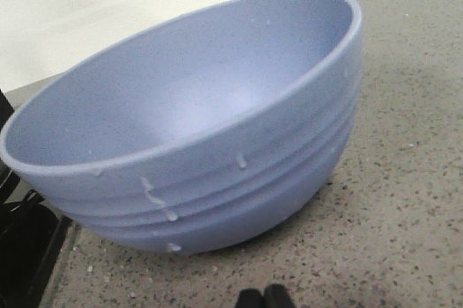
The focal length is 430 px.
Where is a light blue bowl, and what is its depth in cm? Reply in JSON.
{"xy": [245, 77], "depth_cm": 24.3}
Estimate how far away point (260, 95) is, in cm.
24.1
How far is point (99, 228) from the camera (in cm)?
15.3
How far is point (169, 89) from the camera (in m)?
0.246
